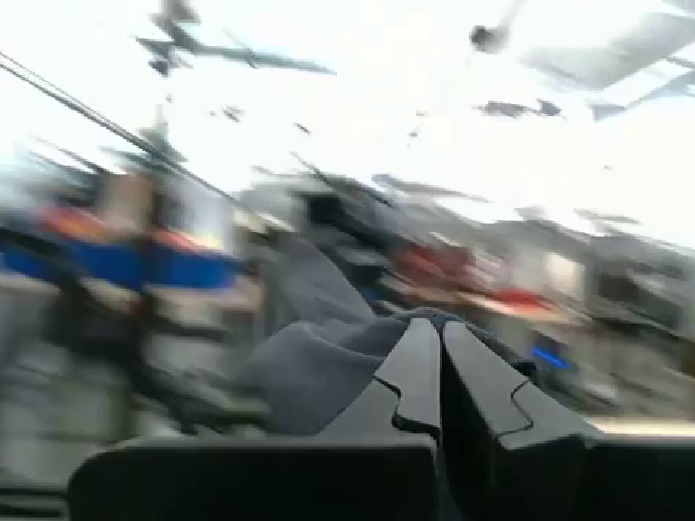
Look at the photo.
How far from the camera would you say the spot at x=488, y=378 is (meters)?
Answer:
0.073 m
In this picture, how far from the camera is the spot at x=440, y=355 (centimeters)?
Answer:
8.6 cm
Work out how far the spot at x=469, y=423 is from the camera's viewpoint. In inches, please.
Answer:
2.8 in
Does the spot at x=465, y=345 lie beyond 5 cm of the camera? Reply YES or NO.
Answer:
YES
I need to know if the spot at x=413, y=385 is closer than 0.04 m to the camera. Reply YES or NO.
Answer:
NO
